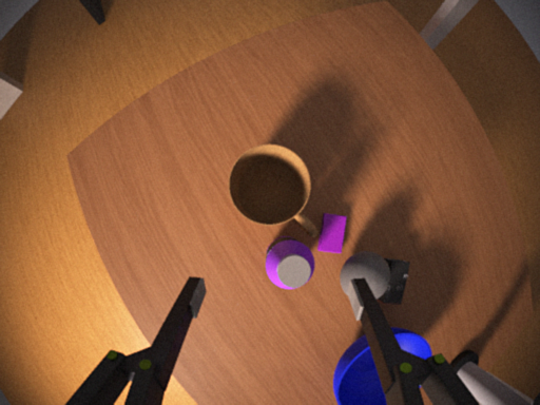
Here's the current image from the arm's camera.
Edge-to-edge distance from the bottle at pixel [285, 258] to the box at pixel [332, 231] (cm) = 1.9
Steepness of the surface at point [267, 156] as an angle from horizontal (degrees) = 89
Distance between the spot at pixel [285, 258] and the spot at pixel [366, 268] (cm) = 11.3
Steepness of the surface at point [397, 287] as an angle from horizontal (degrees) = 0
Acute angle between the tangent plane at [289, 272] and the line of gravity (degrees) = 90
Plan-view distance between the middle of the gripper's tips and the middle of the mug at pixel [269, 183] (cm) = 7.2
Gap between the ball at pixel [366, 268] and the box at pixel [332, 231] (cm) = 1.2
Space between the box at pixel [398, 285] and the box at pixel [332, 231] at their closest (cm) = 7.2
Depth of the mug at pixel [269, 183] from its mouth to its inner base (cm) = 7.5
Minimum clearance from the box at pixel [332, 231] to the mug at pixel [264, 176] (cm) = 2.3
